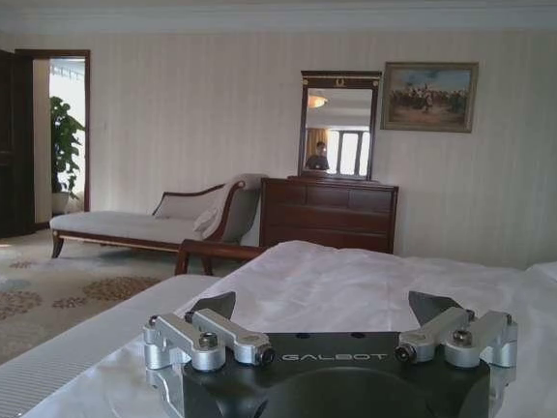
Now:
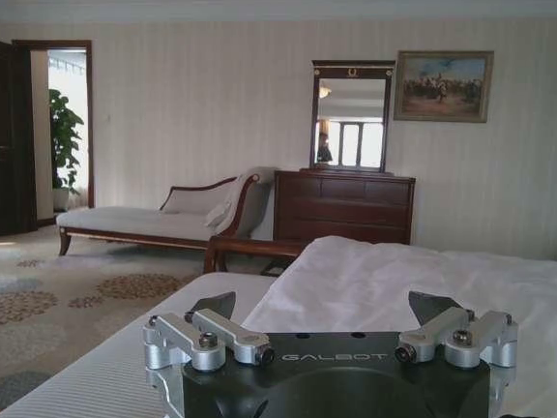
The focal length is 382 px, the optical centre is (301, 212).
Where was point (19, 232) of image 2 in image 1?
[17, 235]
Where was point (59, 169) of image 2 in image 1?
[59, 174]
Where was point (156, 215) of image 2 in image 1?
[147, 220]
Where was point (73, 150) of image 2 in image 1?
[74, 156]
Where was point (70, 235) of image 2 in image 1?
[62, 238]
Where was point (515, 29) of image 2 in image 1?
[500, 41]
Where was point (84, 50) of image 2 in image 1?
[83, 59]
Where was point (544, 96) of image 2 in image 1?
[529, 107]
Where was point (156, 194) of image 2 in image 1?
[149, 200]
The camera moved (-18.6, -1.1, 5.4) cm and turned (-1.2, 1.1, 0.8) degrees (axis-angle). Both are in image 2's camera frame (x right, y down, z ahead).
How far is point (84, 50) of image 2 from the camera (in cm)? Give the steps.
Same point in image 1: (83, 59)
Lens distortion: small
Corrected for the turn = (83, 59) rotated by (1.2, -1.1, -0.8) degrees = (69, 51)
Disparity in x = 69 - 84 = -15 px
Pixels from centre = 69 - 301 = -232 px
Depth = (focal length * move right - pixels from centre * move ahead) / disparity = (382 * (-18.6) - (-232) * 5.4) / (-15) = (-7105.2 - (-1252.8)) / (-15) = -5852.4 / (-15) = 390.2 cm
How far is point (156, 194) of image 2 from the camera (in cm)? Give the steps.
Same point in image 1: (149, 200)
Lens distortion: small
Corrected for the turn = (149, 200) rotated by (1.2, -1.1, -0.8) degrees = (140, 194)
Disparity in x = 140 - 156 = -16 px
Pixels from centre = 140 - 301 = -161 px
Depth = (focal length * move right - pixels from centre * move ahead) / disparity = (382 * (-18.6) - (-161) * 5.4) / (-16) = (-7105.2 - (-869.4)) / (-16) = -6235.8 / (-16) = 389.7 cm
